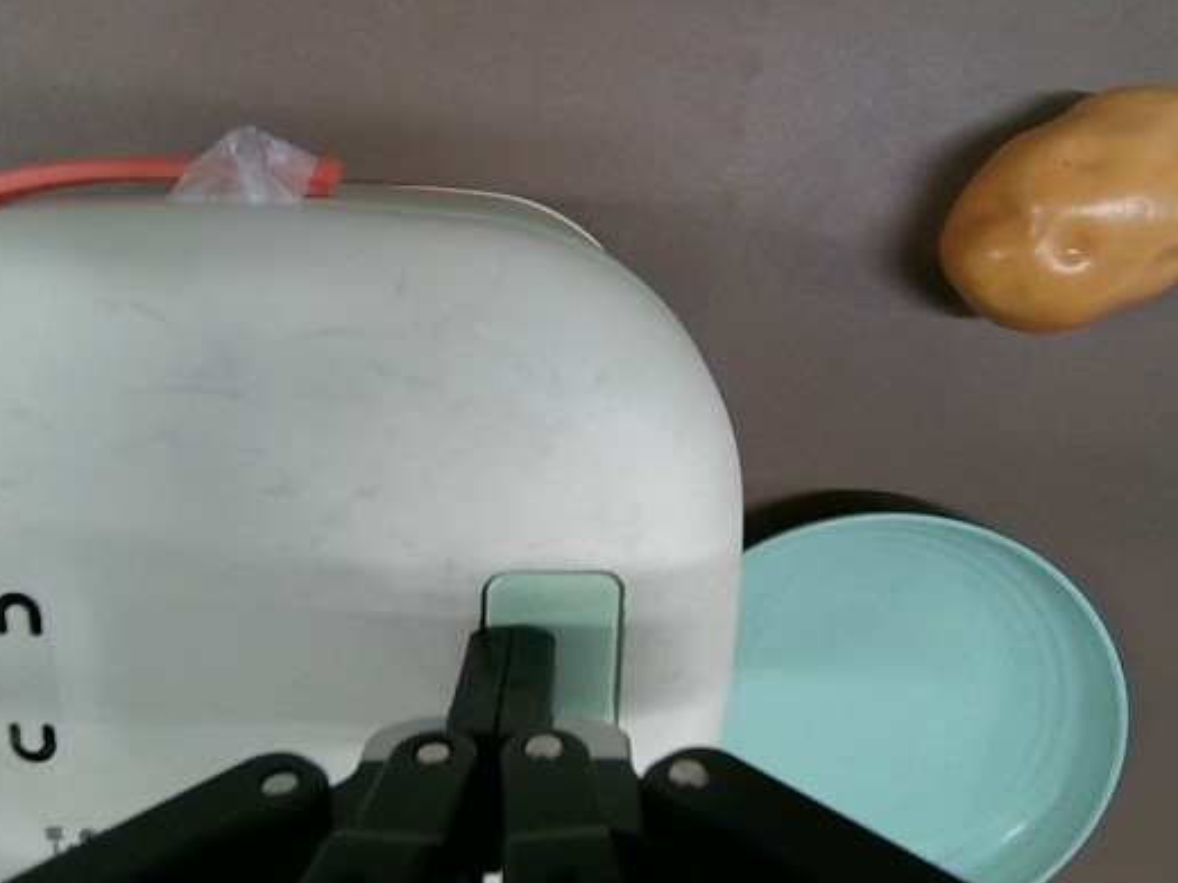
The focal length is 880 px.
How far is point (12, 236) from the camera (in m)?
0.152
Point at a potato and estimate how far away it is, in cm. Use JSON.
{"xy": [1095, 209], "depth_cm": 26.2}
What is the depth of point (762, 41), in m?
0.306
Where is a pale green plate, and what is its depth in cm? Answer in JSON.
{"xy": [929, 684], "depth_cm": 35.7}
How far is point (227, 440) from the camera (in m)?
0.148
